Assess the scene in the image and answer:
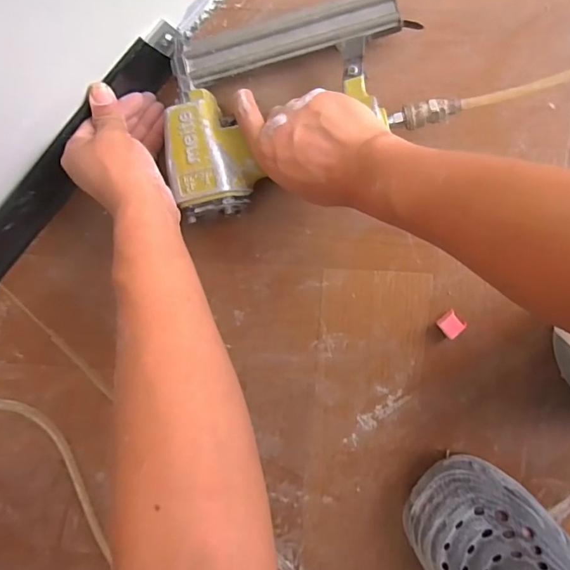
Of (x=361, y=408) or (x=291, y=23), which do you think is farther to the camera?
(x=361, y=408)

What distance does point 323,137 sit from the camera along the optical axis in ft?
1.125

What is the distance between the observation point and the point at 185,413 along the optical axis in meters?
0.302

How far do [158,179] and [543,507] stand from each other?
49.1 centimetres

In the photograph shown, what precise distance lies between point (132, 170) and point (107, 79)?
98 mm

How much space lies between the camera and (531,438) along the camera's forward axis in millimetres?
467

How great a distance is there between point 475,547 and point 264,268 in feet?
1.069

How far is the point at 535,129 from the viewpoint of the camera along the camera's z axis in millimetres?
397

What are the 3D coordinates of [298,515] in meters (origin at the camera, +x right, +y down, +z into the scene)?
(0.018, 0.246, 0.530)

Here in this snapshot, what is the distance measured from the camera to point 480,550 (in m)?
0.435

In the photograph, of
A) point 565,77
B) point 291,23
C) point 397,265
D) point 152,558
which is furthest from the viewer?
point 397,265

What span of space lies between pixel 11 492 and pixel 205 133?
1.563ft

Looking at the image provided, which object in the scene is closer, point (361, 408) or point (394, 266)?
point (394, 266)

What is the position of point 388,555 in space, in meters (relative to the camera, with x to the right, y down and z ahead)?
(0.115, 0.290, 0.527)

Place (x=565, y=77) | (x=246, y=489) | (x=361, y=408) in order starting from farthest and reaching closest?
(x=361, y=408)
(x=565, y=77)
(x=246, y=489)

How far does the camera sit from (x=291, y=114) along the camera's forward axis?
353 millimetres

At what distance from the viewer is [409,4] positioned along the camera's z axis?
38.6 cm

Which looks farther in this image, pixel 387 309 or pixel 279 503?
pixel 279 503

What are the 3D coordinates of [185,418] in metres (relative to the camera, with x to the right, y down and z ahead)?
(-0.061, 0.081, 0.301)

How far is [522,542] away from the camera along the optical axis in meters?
0.426

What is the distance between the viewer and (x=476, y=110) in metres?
0.393

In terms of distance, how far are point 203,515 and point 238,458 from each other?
0.121ft

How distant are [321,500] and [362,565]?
0.088m
